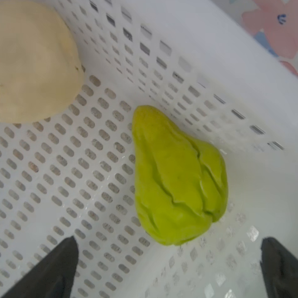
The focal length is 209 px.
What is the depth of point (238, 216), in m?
0.14
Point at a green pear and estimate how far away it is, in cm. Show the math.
Pixel: (178, 176)
Endpoints: (134, 176), (226, 172)
Size in pixels = √((226 - 134)² + (176 - 172)²) = 92 px
Real size ≈ 6.0 cm
Distance = focal length · real size / size in pixels = 209 · 6.0 / 92 = 13.6 cm
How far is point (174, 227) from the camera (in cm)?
12.1
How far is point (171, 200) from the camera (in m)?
0.12
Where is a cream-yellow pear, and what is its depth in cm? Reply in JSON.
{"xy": [13, 59], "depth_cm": 11.8}
